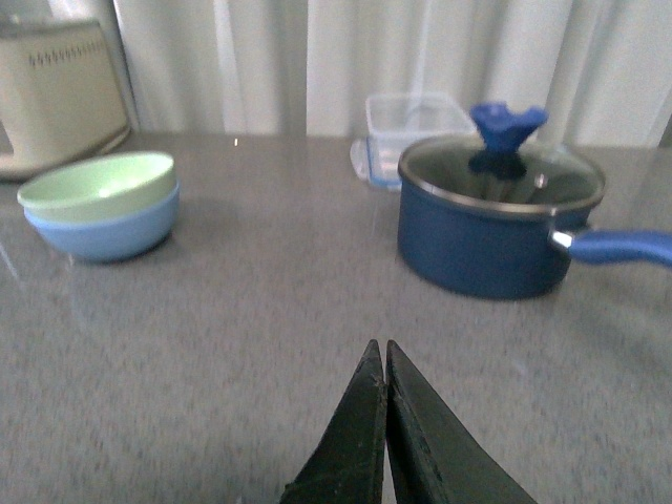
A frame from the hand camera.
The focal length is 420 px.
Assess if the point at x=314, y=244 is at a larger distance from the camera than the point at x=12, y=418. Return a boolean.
true
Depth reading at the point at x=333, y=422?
0.071 m
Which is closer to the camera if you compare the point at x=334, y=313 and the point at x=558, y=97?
the point at x=334, y=313
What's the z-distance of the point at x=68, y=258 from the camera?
0.407 m
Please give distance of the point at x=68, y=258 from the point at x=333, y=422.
0.427 m
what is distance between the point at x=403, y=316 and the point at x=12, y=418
0.269 m
